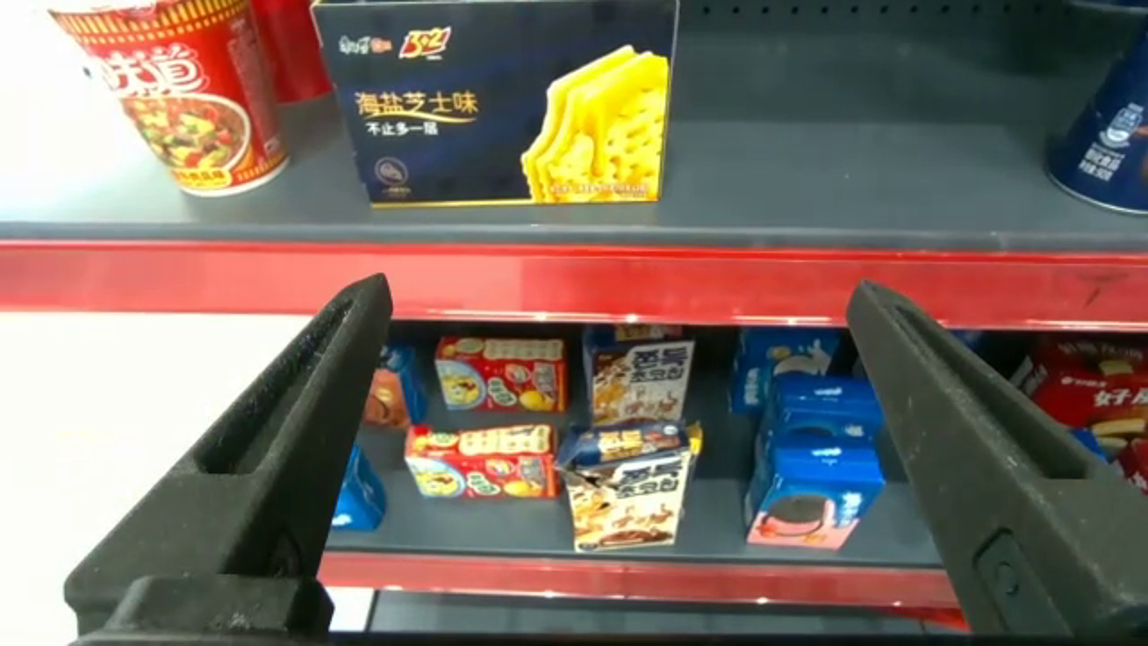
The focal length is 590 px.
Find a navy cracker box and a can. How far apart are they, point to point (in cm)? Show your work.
Navy cracker box: pixel (504, 96), depth: about 27.6 cm
Can: pixel (173, 47), depth: about 28.0 cm
Offset across the image: about 16.1 cm
Depth offset = 28.0 - 27.6 = 0.4 cm
Total distance = sqrt(offset across the image^2 + depth offset^2) = sqrt(16.1^2 + 0.4^2) = 16.1 cm
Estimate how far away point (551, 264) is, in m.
0.305
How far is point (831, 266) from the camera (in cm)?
29.8
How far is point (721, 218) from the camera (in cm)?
31.0
